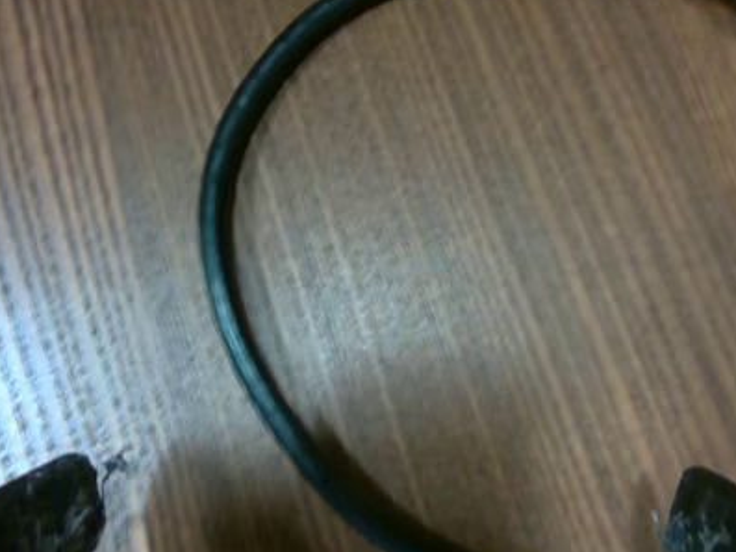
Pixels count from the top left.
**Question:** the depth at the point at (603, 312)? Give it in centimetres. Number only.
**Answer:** 12.1

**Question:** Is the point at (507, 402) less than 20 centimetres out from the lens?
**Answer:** yes

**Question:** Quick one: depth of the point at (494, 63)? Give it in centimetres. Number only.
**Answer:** 13.2

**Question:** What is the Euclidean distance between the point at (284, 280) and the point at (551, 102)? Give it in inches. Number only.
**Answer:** 2.7

